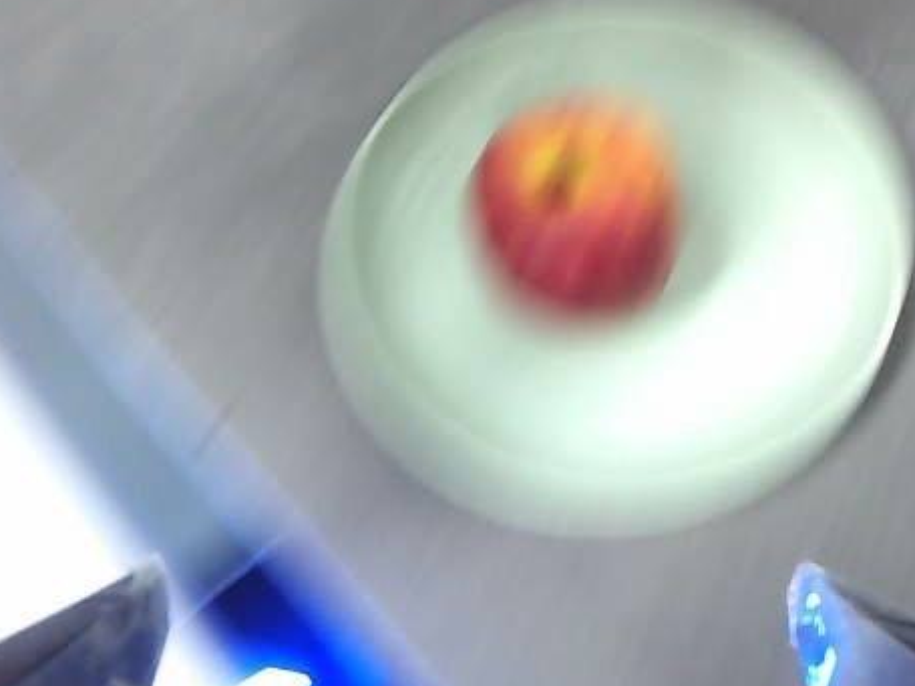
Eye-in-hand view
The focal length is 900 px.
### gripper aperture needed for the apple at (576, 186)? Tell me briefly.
The apple at (576, 186): about 6.5 cm.

